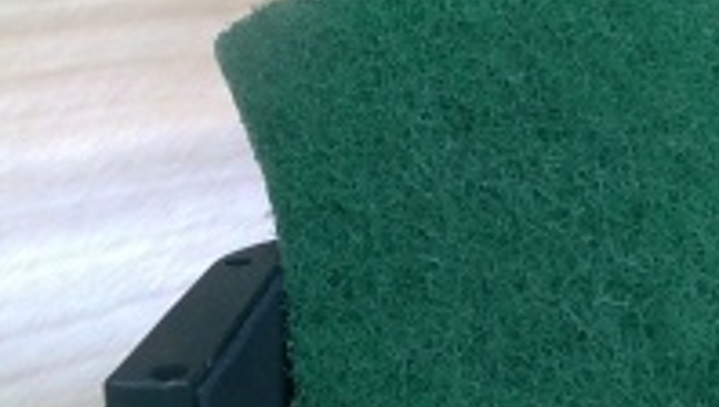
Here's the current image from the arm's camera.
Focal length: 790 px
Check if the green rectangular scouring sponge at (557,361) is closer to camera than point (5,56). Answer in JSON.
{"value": true}
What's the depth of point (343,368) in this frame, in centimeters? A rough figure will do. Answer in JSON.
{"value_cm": 8}
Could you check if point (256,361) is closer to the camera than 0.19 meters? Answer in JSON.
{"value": true}
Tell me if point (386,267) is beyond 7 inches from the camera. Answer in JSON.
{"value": false}
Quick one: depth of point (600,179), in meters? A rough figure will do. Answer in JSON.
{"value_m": 0.07}
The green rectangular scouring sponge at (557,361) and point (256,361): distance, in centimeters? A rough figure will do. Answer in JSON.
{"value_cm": 3}
